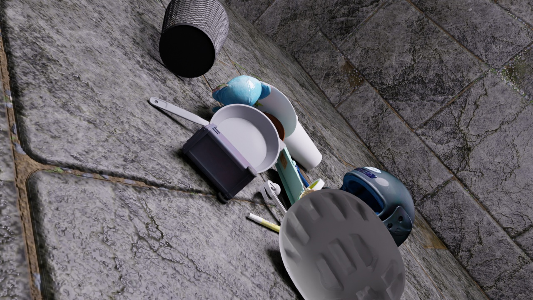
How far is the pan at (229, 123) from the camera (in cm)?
97.6
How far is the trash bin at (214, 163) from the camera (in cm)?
85.8
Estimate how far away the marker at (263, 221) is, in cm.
90.3
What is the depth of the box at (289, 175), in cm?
112.2
